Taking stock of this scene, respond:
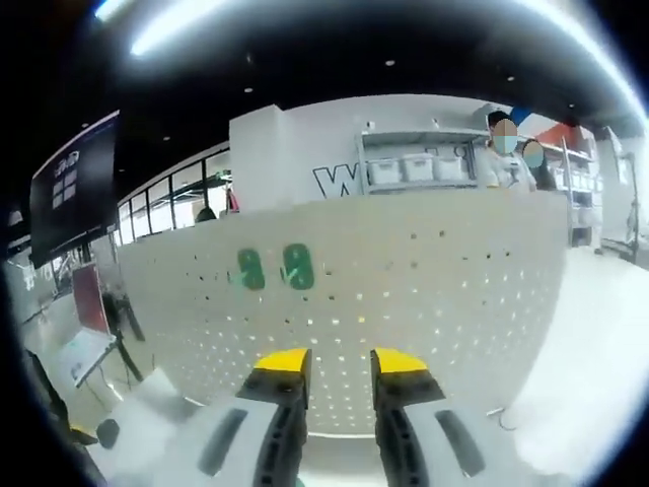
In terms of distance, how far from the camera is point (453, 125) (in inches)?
86.17

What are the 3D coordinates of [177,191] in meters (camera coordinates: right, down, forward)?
(-3.340, -1.216, 3.450)

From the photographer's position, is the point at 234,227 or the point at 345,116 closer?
the point at 234,227

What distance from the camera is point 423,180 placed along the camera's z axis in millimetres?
1866

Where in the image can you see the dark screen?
(72, 188)

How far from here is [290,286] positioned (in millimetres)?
198

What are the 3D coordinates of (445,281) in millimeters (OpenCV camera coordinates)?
(100, 30, 179)

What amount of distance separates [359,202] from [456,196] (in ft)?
0.28

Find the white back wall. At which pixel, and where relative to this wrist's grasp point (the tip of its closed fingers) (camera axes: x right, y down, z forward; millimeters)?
(294,152), offset (-571, -1312, 2423)

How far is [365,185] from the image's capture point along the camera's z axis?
1943mm

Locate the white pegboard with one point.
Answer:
[436,274]

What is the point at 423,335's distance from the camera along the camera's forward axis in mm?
195

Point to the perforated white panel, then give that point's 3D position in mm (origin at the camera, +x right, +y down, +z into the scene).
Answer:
(426, 294), at (82, 42, 184)

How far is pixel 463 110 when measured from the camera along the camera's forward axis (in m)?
2.10

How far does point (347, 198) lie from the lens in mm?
173

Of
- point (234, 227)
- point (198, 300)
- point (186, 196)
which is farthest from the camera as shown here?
point (186, 196)

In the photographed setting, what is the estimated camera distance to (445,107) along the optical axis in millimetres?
2143

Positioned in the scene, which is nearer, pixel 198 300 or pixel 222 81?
pixel 198 300

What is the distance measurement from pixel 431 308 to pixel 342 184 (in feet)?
8.36

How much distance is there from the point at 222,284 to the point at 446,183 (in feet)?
6.95

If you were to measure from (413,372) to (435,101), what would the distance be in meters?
3.16
